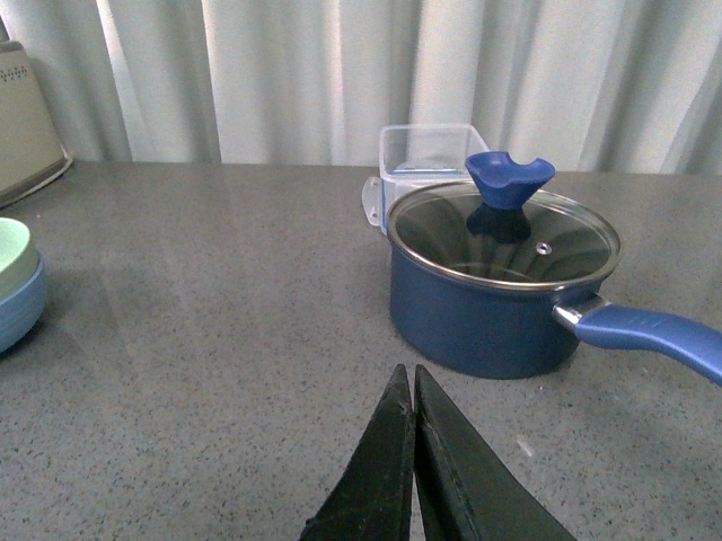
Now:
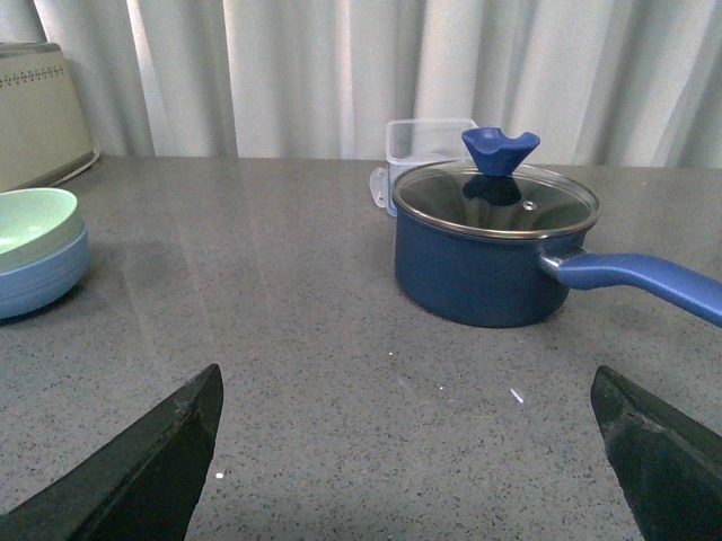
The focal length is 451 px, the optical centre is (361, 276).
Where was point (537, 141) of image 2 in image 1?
[551, 172]
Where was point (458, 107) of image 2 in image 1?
[457, 110]
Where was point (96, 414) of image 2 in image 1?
[45, 502]
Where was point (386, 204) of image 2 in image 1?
[380, 222]
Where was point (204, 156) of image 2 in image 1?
[185, 161]
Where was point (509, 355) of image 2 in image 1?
[518, 416]
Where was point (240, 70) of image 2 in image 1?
[222, 70]
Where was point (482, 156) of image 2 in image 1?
[489, 188]
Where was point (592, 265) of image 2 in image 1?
[616, 327]
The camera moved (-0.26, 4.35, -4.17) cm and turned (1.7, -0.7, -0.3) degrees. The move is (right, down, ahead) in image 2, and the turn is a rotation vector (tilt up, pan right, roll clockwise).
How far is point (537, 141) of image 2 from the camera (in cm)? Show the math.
In image 1: (551, 172)
Lens distortion: small
With the camera's turn undone = (551, 172) rotated by (-1.7, 0.7, 0.3) degrees = (557, 187)
Parallax in y = 187 - 141 = 46 px
Pixels from centre = 187 - 276 = -89 px
Depth = (focal length × move down - pixels from centre × move ahead) / parallax = (451 × 4.35 - (-89) × (-4.17)) / 46 = (1961.85 - 371.13) / 46 = 1590.72 / 46 = 34.6 cm
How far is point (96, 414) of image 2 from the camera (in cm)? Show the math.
In image 1: (45, 502)
Lens distortion: small
With the camera's turn undone = (45, 502) rotated by (-1.7, 0.7, 0.3) degrees = (47, 515)
Parallax in y = 515 - 414 = 101 px
Pixels from centre = 515 - 276 = 239 px
Depth = (focal length × move down - pixels from centre × move ahead) / parallax = (451 × 4.35 - 239 × (-4.17)) / 101 = (1961.85 - (-996.63)) / 101 = 2958.48 / 101 = 29.3 cm
